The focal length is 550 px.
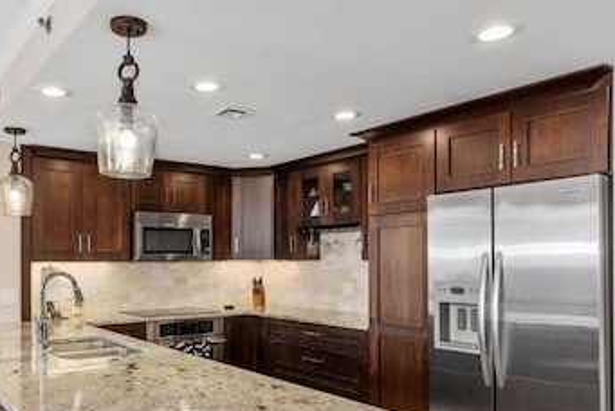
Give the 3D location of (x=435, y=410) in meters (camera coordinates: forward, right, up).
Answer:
(3.26, 0.73, -1.21)

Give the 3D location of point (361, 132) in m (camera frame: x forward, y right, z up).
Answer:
(3.88, 0.34, 0.47)

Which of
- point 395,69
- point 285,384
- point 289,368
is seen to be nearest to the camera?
point 285,384

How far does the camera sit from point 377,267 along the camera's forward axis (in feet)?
12.3

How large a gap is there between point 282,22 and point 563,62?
1.36 m

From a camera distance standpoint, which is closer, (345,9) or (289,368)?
(345,9)

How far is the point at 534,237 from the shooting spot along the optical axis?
9.58 ft

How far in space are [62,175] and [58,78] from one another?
1748 millimetres

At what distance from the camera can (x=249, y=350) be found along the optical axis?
459cm

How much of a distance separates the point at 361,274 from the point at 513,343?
187 centimetres

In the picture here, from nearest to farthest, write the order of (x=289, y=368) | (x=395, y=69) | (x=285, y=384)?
(x=285, y=384)
(x=395, y=69)
(x=289, y=368)

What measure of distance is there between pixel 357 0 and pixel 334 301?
128 inches

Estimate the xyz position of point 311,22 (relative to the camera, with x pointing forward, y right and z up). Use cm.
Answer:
(212, 0, 66)

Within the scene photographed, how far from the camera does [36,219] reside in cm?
385

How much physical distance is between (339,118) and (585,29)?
142 centimetres

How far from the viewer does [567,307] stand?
2.79 meters

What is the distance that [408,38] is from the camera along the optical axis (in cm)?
236

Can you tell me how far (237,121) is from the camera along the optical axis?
3.48 m

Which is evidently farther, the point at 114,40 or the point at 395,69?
the point at 395,69

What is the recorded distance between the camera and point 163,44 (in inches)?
86.2

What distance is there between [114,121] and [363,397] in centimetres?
279

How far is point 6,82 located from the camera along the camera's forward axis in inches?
114

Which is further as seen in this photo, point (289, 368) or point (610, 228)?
point (289, 368)
